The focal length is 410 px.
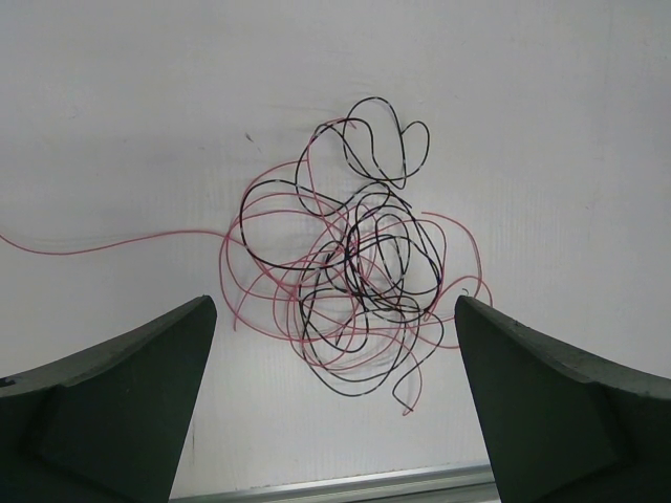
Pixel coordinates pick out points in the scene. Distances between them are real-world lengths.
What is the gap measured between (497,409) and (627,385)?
4.6 cm

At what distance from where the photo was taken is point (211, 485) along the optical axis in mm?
324

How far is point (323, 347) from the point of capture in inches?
12.82

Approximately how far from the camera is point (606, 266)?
0.365 m

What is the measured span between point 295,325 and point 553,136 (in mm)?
270

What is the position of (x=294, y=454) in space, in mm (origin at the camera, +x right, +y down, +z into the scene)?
(-25, 155, 333)

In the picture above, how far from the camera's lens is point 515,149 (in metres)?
0.336

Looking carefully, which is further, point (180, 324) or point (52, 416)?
point (180, 324)

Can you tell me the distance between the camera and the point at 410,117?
1.038 ft

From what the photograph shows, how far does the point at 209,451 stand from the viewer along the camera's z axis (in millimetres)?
320

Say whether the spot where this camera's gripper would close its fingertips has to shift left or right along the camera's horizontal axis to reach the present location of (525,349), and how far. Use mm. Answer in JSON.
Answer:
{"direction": "right", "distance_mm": 48}

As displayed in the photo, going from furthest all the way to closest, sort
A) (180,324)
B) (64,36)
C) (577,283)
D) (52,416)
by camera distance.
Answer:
1. (577,283)
2. (64,36)
3. (180,324)
4. (52,416)

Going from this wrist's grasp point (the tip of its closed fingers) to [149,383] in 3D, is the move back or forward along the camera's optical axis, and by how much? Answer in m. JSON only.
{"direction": "back", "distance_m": 0.049}

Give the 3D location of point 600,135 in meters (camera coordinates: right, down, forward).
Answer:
(0.243, -0.113, 0.348)

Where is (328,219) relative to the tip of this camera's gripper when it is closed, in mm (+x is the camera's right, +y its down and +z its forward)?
(4, -51, 165)

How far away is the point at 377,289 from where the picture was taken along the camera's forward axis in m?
0.328

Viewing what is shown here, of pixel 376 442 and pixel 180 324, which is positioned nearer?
pixel 180 324

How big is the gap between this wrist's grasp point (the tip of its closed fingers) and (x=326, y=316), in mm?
176

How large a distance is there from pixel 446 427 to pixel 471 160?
0.229 meters

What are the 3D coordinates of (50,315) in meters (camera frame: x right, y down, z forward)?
(-0.191, 0.036, 0.287)

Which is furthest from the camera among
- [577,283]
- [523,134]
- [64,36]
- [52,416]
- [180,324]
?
[577,283]

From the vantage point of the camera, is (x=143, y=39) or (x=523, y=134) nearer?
(x=143, y=39)

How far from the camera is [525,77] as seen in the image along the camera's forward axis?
1.081ft

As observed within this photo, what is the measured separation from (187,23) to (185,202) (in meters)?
0.124

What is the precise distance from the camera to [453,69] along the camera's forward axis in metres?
0.318
